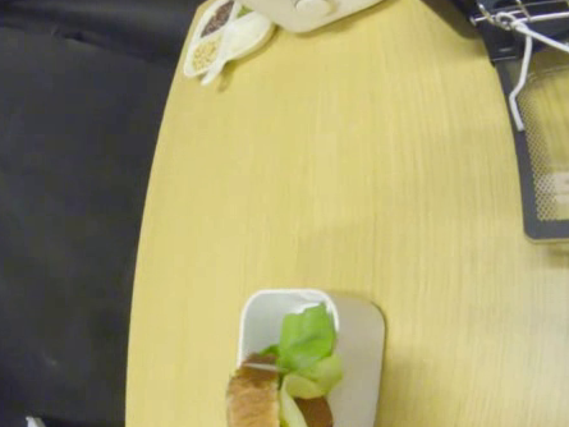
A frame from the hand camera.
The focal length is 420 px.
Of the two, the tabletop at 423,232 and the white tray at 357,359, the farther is the tabletop.
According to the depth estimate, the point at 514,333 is 17.1 cm from the camera.
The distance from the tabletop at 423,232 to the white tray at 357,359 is 9.2 cm.
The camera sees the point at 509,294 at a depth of 18.1 cm.
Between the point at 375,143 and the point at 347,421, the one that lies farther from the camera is the point at 375,143.
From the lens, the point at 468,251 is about 20.7 cm away.
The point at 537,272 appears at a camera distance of 17.4 cm.
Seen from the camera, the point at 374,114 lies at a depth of 29.2 cm.
